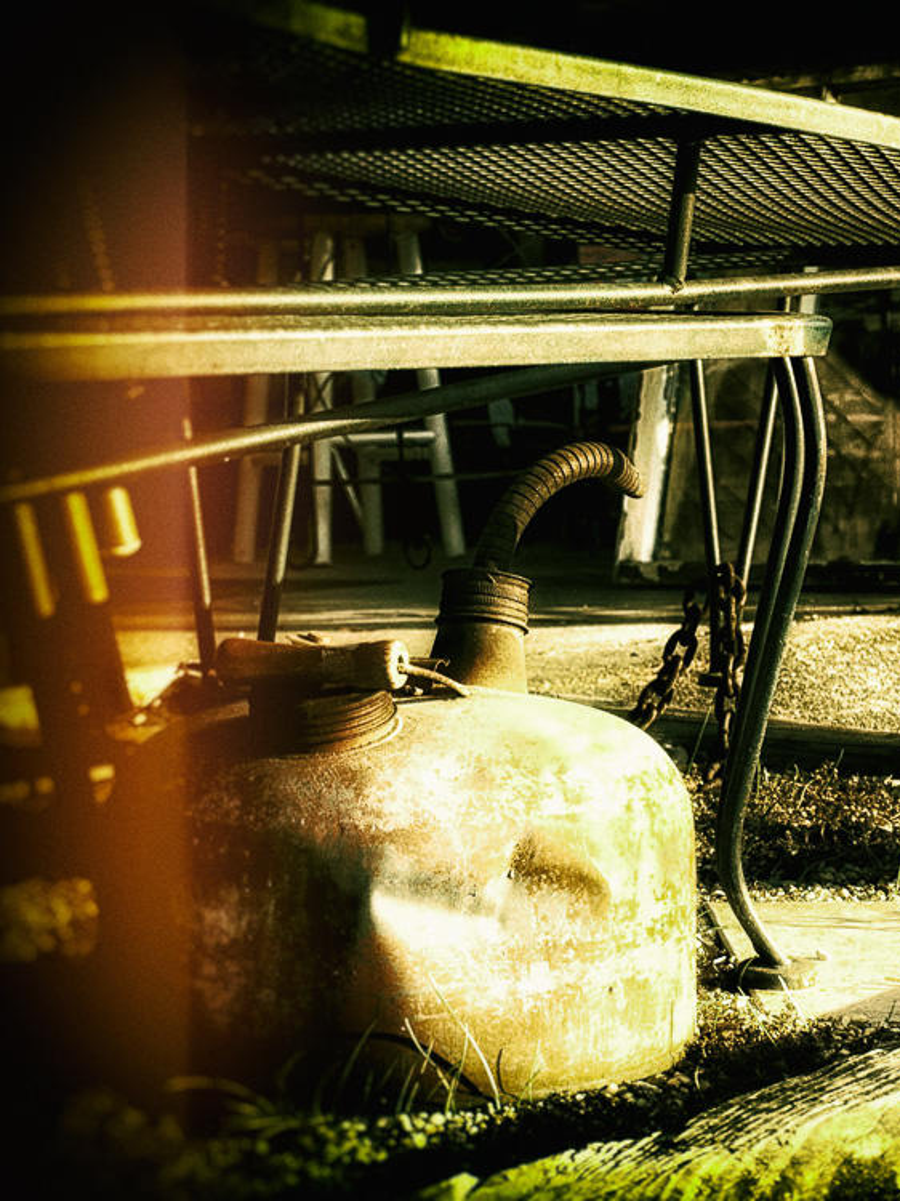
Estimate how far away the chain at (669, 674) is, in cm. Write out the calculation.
Edges: (728, 564), (649, 729)
Real size ≈ 17.5 cm
Size in pixels = sqrt((728 - 649)^2 + (729 - 564)^2) = 183 px
Focal length ≈ 2770 px
Depth = focal length * real size / size in pixels = 2770 * 17.5 / 183 = 264.9 cm
